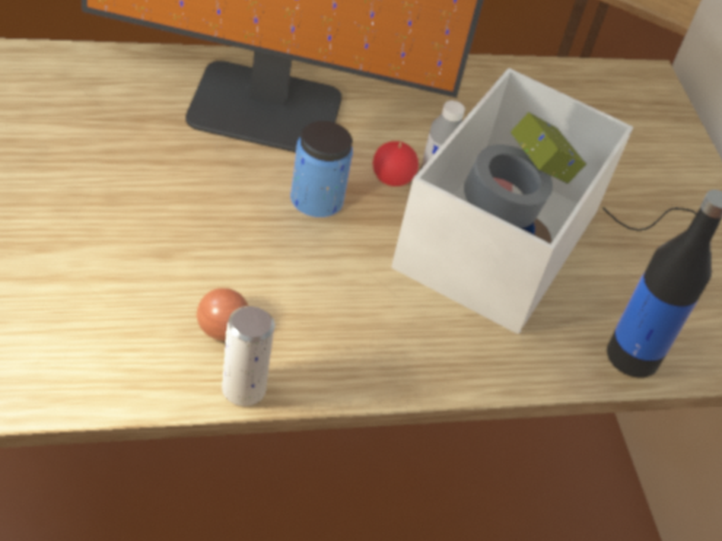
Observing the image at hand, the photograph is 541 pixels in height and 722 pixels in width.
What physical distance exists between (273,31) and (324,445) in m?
0.848

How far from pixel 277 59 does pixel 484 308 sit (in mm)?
497

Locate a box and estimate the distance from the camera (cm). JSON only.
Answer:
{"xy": [547, 148], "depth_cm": 145.7}

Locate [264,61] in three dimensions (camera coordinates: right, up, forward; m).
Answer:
(-0.144, 0.312, 1.645)

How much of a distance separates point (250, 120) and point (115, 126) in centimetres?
19.7

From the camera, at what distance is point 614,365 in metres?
1.453

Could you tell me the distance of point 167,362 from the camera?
4.439 feet

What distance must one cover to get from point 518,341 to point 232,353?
41.4cm

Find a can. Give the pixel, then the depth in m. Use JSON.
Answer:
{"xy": [247, 355], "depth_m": 1.246}

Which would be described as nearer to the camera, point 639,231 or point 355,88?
point 639,231

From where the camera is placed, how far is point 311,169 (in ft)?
4.894

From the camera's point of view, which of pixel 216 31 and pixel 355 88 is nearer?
pixel 216 31

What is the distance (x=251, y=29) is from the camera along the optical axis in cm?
159.5

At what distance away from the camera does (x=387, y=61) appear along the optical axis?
159.6 cm

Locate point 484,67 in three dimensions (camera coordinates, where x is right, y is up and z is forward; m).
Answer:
(0.213, 0.347, 1.864)

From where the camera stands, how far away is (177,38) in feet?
9.404

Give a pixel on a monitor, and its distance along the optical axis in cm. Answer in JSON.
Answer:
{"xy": [296, 10], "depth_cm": 155.9}

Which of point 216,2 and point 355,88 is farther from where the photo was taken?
point 355,88

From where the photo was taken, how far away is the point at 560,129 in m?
1.595

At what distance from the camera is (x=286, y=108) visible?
1697 mm
